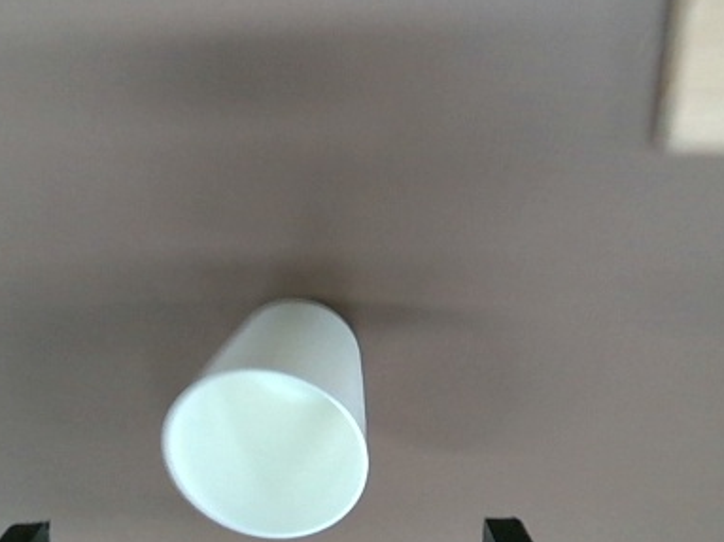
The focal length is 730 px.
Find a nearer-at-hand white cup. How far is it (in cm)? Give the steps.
Pixel: (256, 427)
Edges: (265, 306), (265, 537)
Size in pixels = 537 - 306 = 231 px
Real size ≈ 9.5 cm
Distance = focal length · real size / size in pixels = 730 · 9.5 / 231 = 30.0 cm
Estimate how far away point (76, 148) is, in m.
0.32
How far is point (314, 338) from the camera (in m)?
0.30
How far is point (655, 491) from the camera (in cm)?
34.4
